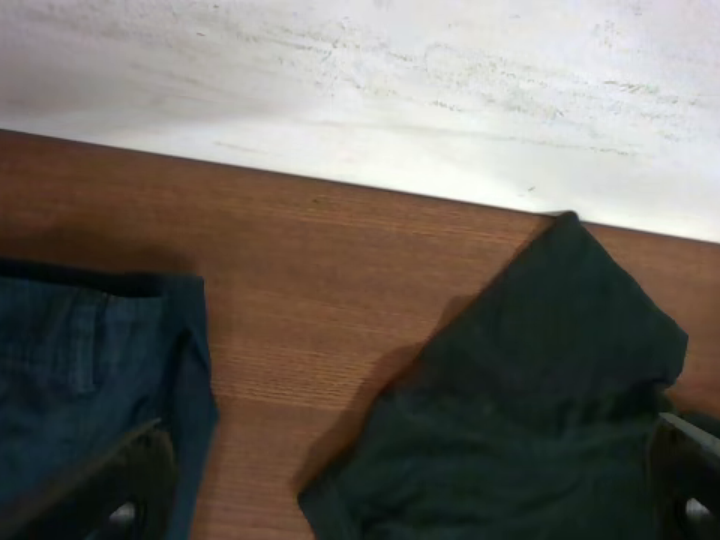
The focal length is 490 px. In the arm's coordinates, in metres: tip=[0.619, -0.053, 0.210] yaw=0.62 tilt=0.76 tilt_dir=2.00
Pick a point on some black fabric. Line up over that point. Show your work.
Black fabric: at (497, 455)
Going straight down, the gripper lands at: (349, 423)
Error right in the image ≈ 0.093 m
Error up in the image ≈ -0.019 m
Image right, in the arm's axes = (cos(yaw), sin(yaw)) = (cos(0.62), sin(0.62)) = (0.814, 0.581)
Image up, in the arm's axes = (-sin(yaw), cos(yaw)) = (-0.581, 0.814)
Move = error right · image right + error up · image up = 0.093 · (0.814, 0.581) + (-0.019) · (-0.581, 0.814) = (0.087, 0.039) m
New position = tip + move = (0.619, -0.053) + (0.087, 0.039) = (0.706, -0.014) m
Distance to move = √(0.087² + 0.039²) = 0.095 m
Lined up before moving (within 0.02 m)? 0.095 ≥ 0.02, so no
